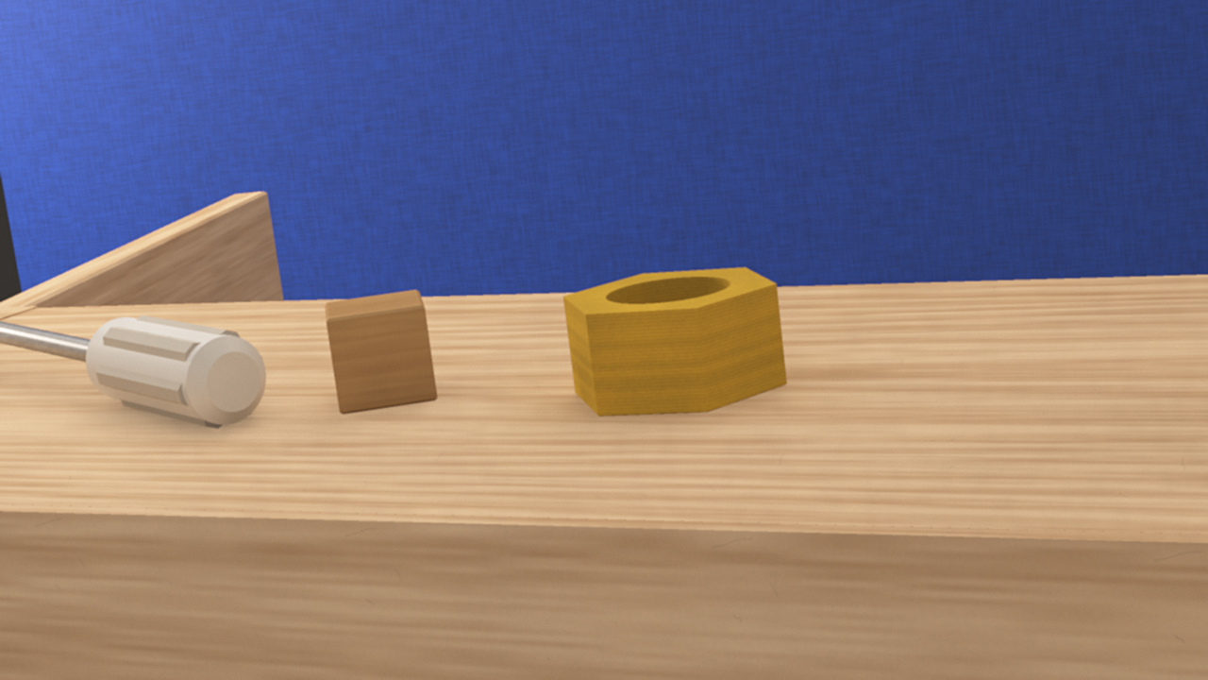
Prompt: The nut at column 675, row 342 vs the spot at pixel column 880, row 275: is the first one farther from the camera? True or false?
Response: False

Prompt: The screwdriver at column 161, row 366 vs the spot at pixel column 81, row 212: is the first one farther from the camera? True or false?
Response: False

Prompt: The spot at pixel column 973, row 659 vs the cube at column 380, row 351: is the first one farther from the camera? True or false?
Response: False

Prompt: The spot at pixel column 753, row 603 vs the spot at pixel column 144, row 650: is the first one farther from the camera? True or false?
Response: False

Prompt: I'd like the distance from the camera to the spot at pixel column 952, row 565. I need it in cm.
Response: 31.6

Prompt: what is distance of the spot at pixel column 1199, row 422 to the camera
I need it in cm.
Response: 35.8

